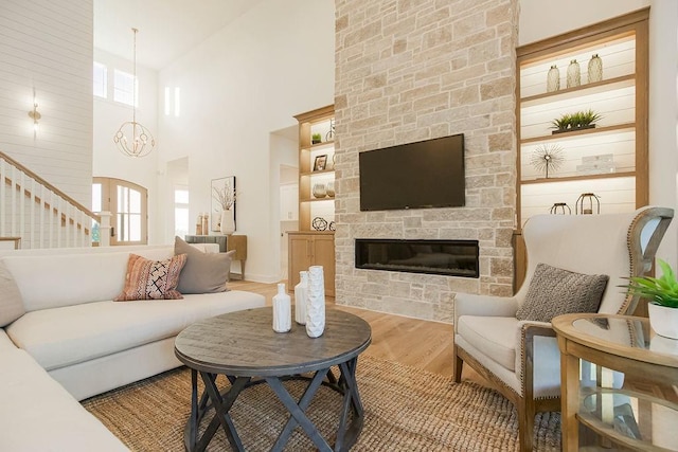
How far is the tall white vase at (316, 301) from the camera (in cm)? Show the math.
Edges: (318, 265), (314, 338)
Actual span ≈ 33.8 cm
Apparent span = √((318 - 314)² + (338 - 265)²) = 73 px
Focal length ≈ 320 px
Distance = focal length × actual span / apparent span = 320 × 33.8 / 73 = 148.2 cm
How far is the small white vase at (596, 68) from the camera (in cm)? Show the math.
Edges: (595, 54), (595, 82)
Actual span ≈ 26.4 cm
Apparent span = 82 - 54 = 28 px
Distance = focal length × actual span / apparent span = 320 × 26.4 / 28 = 301.7 cm
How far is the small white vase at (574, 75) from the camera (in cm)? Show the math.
Edges: (573, 59), (573, 87)
Actual span ≈ 26.9 cm
Apparent span = 87 - 59 = 28 px
Distance = focal length × actual span / apparent span = 320 × 26.9 / 28 = 307.4 cm
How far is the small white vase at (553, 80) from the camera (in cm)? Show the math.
Edges: (553, 65), (553, 92)
Actual span ≈ 26.7 cm
Apparent span = 92 - 65 = 27 px
Distance = focal length × actual span / apparent span = 320 × 26.7 / 27 = 316.4 cm
